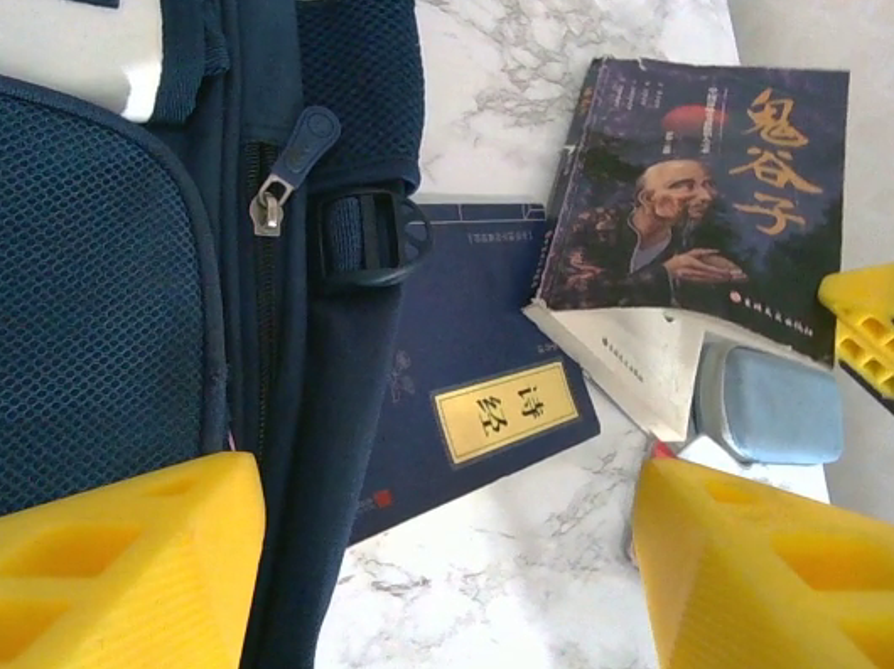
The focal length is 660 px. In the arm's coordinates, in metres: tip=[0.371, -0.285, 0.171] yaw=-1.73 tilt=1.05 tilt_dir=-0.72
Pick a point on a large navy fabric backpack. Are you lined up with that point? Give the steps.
Large navy fabric backpack: pixel (59, 272)
Where the gripper would land, going straight down: (198, 488)
Gap right in the picture ≈ -0.038 m
Gap up in the picture ≈ 0.047 m
Picture right, in the arm's axes = (cos(yaw), sin(yaw)) = (cos(-1.73), sin(-1.73)) = (-0.159, -0.987)
Picture up, in the arm's axes = (-sin(yaw), cos(yaw)) = (0.987, -0.159)
Move = gap right × picture right + gap up × picture up = -0.038 × (-0.159, -0.987) + 0.047 × (0.987, -0.159) = (0.052, 0.030) m
Target = tip + move = (0.371, -0.285) + (0.052, 0.030) = (0.423, -0.255) m
Distance to move = √(0.052² + 0.030²) = 0.060 m
Lined up (within 0.02 m)? 0.060 ≥ 0.02, so no
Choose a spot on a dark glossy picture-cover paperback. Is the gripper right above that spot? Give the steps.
Dark glossy picture-cover paperback: pixel (699, 206)
Where the gripper would land, going straight down: (198, 488)
Gap right in the picture ≈ 0.243 m
Gap up in the picture ≈ 0.145 m
Picture right, in the arm's axes = (cos(yaw), sin(yaw)) = (cos(-1.73), sin(-1.73)) = (-0.159, -0.987)
Picture up, in the arm's axes = (-sin(yaw), cos(yaw)) = (0.987, -0.159)
Move = gap right × picture right + gap up × picture up = 0.243 × (-0.159, -0.987) + 0.145 × (0.987, -0.159) = (0.104, -0.263) m
Target = tip + move = (0.371, -0.285) + (0.104, -0.263) = (0.475, -0.548) m
Distance to move = √(0.104² + (-0.263)²) = 0.283 m
Lined up (within 0.02 m)? 0.283 ≥ 0.02, so no
